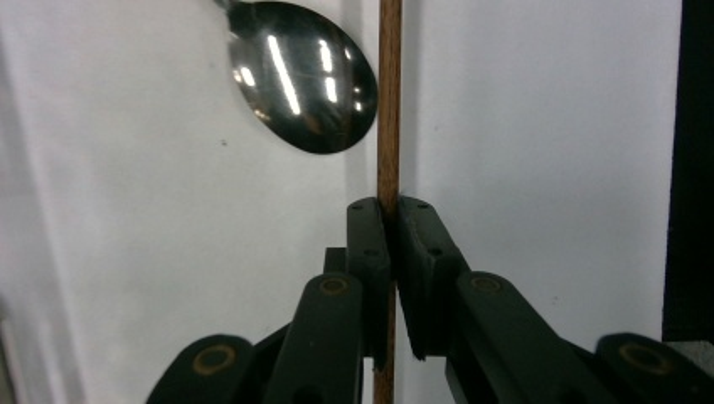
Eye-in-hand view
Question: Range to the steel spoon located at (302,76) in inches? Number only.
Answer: 4.5

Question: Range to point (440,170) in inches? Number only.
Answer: 4.7

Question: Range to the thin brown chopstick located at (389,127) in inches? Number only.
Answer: 3.5

